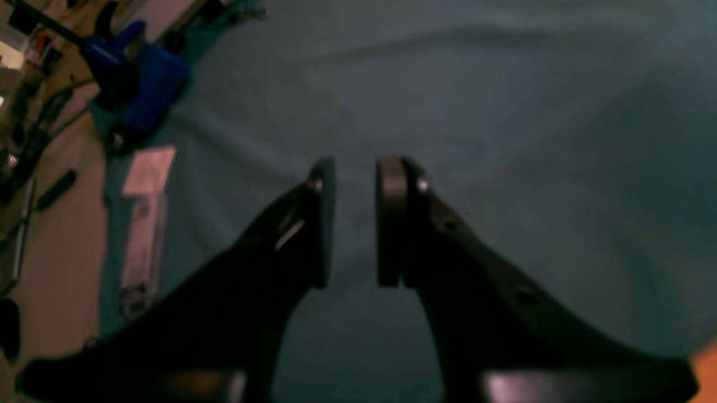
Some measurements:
- quick q: the spot at [528, 68] under 0.16m from the cam?
- no
- Between the spot at [175, 129] and the spot at [64, 108], which is at greater depth?
- The spot at [64, 108] is further away.
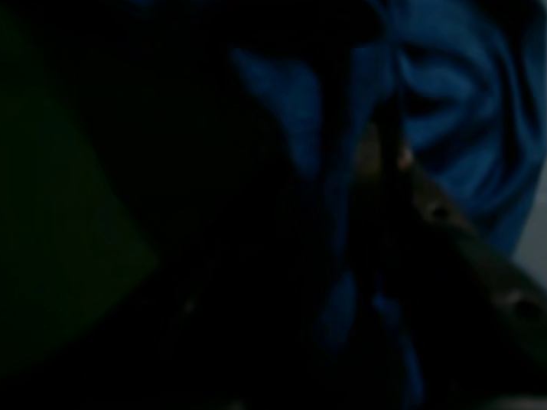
- quick q: the spot at [481, 78] under 0.2m from the cam?
- yes
- Between the spot at [541, 42] and the spot at [97, 252], which is at greater depth?
- The spot at [541, 42] is further away.
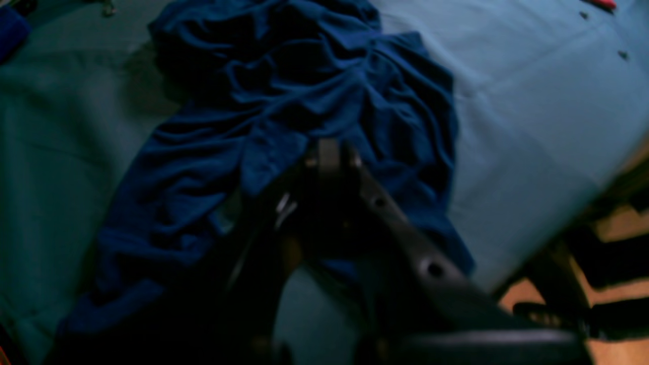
- quick q: the spot at [288, 129] under 0.7m from the cam?
- yes
- Between the spot at [91, 29] and the spot at [518, 170], which is at greater depth?
- The spot at [91, 29] is further away.
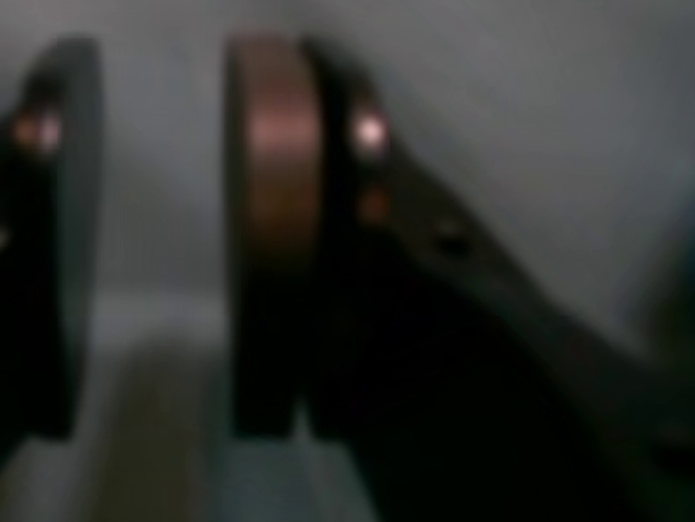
- quick q: the spot at [181, 167] under 0.06m from the cam?
- no
- Between the spot at [35, 172] and the spot at [186, 203], which is at greater depth?
- The spot at [186, 203] is further away.
